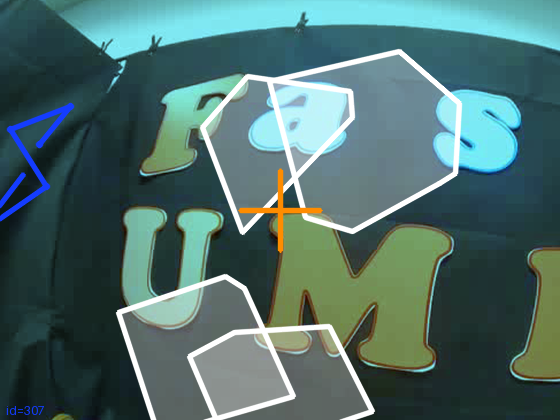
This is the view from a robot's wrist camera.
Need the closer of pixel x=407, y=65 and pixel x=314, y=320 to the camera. Pixel x=314, y=320.
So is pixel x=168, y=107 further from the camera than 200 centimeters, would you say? No.
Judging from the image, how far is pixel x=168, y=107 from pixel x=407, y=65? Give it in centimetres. 61.6 centimeters.
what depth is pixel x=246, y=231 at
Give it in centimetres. 77.5 centimeters.
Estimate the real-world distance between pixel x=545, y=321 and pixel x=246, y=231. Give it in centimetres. 62.0 centimeters.
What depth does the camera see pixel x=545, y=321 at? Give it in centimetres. 52.7 centimeters.
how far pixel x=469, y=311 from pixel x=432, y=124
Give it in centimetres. 44.1 centimeters.
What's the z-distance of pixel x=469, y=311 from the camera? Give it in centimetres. 58.1 centimeters.
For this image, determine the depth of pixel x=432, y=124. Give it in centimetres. 72.6 centimeters.
